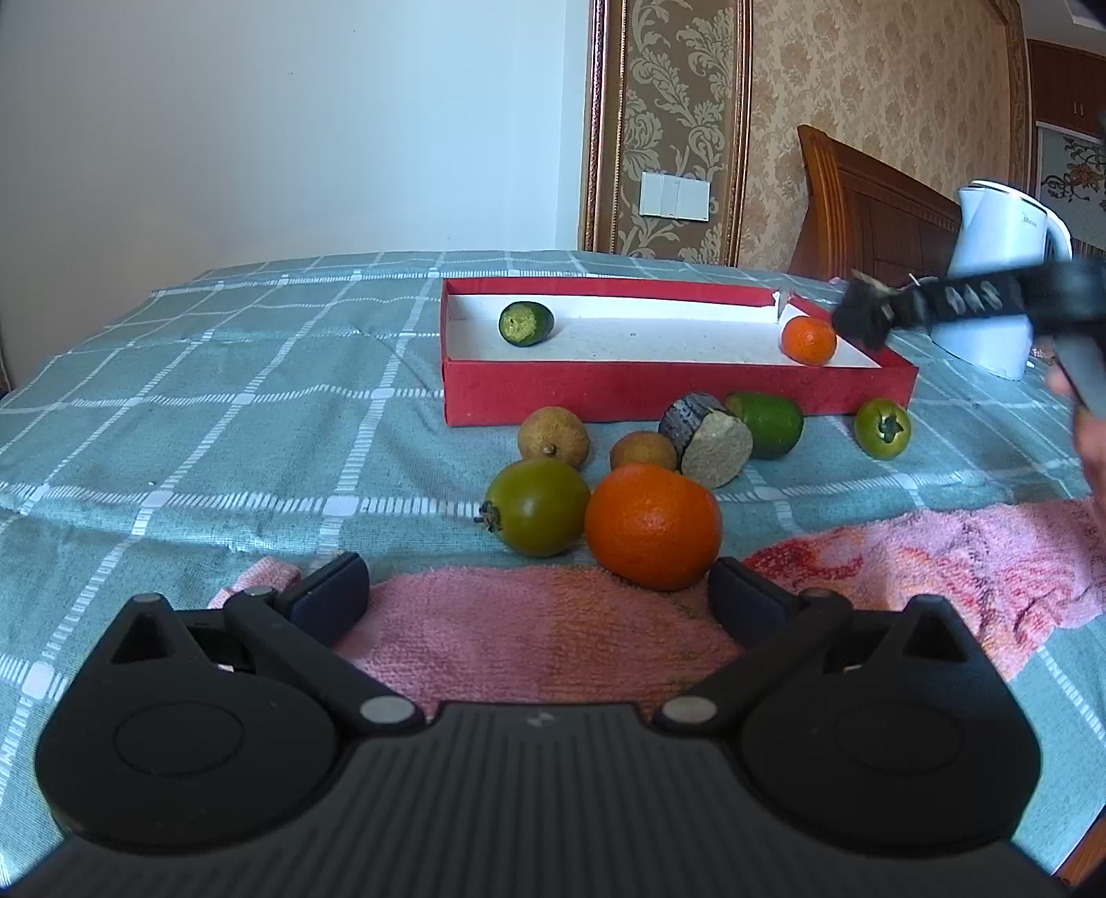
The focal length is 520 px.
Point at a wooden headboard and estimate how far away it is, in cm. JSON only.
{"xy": [865, 200], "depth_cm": 109.3}
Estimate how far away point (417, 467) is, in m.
0.216
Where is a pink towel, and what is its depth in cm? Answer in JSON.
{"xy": [554, 636], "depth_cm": 12.1}
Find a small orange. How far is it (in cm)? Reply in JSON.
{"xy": [807, 338], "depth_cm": 34.5}
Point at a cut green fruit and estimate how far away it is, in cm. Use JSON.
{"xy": [526, 323], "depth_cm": 33.4}
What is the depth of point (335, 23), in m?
0.630
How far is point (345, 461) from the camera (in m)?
0.217
